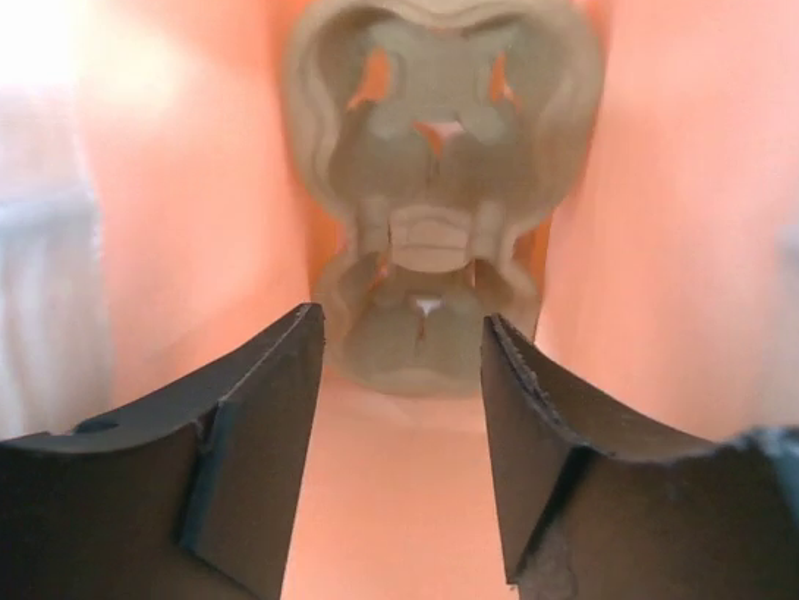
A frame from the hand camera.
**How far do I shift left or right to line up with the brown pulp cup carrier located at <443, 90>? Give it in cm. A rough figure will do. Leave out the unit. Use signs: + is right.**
1

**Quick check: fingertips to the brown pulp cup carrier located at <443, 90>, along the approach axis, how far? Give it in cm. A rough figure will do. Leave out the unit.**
2

